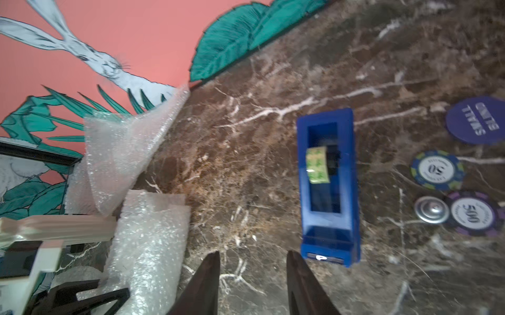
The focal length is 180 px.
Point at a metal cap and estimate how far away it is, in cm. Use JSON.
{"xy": [430, 210], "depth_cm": 17.4}
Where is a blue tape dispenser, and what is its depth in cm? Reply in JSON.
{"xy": [329, 185], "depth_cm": 18.3}
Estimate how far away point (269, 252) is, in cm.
25.4
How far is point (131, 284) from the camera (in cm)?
26.6
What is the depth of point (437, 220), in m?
0.172
